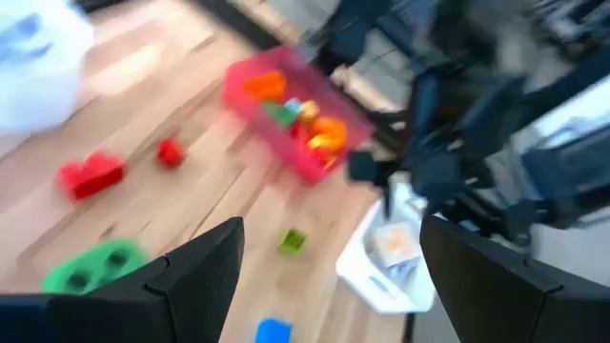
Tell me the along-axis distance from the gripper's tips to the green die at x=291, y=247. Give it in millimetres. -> 298
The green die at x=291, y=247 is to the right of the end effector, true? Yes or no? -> no
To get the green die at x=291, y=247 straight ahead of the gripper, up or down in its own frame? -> down
